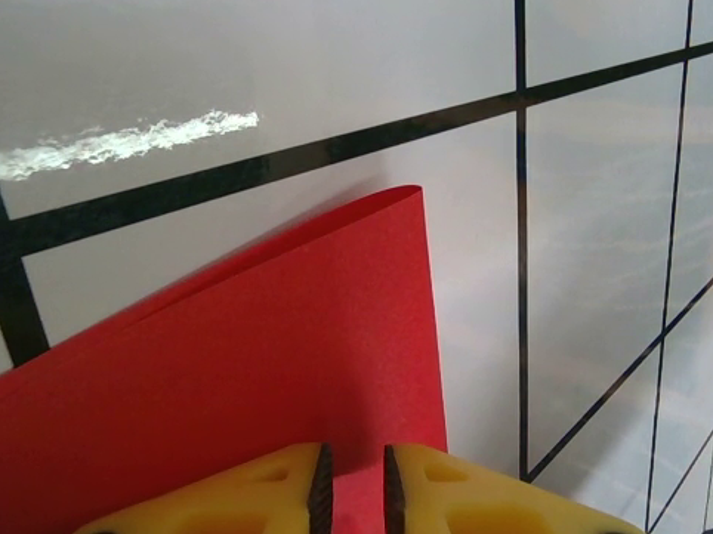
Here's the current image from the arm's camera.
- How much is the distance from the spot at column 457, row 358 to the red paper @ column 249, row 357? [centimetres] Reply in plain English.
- The spot at column 457, row 358 and the red paper @ column 249, row 357 sit about 5.6cm from each other.
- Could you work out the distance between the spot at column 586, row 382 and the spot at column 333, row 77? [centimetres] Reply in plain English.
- The segment joining the spot at column 586, row 382 and the spot at column 333, row 77 has a length of 13.0cm.
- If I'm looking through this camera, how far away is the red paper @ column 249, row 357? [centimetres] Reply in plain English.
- The camera sees the red paper @ column 249, row 357 at a depth of 7.9cm.
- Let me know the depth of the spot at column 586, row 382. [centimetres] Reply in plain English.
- From the lens, the spot at column 586, row 382 is about 17.4cm away.
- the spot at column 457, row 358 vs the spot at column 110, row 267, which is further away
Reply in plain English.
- Between the spot at column 457, row 358 and the spot at column 110, row 267, the greater distance from the camera belongs to the spot at column 457, row 358.
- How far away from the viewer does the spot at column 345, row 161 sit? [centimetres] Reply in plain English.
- The picture puts the spot at column 345, row 161 at a depth of 8.9cm.
